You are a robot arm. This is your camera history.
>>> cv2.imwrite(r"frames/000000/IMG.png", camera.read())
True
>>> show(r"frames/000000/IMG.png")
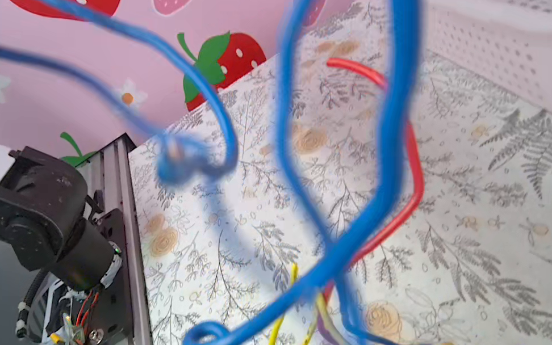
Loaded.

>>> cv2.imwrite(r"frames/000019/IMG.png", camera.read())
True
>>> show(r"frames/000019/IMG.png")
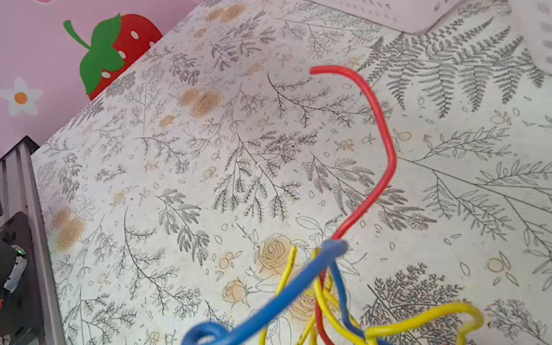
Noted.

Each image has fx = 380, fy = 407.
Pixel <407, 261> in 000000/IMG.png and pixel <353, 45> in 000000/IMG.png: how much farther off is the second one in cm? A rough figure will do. 26 cm
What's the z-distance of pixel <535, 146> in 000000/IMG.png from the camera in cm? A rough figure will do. 33 cm
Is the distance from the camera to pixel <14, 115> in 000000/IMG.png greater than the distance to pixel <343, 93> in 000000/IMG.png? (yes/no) yes
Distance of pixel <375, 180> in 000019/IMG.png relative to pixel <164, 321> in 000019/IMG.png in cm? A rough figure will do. 18 cm
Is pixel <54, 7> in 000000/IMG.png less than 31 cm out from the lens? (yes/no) no
